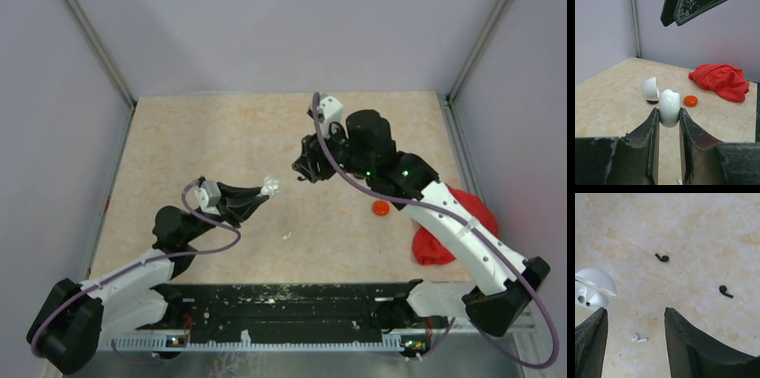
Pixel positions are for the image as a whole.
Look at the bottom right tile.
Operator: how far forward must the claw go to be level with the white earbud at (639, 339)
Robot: Around 119 millimetres to go.
